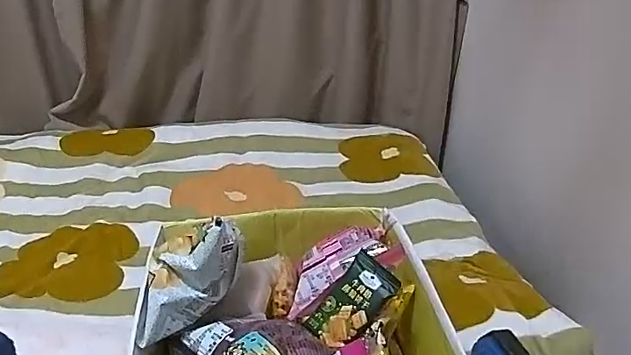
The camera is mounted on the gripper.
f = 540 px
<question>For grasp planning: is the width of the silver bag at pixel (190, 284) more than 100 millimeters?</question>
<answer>no</answer>
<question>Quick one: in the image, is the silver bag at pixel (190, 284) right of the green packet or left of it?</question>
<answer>left</answer>
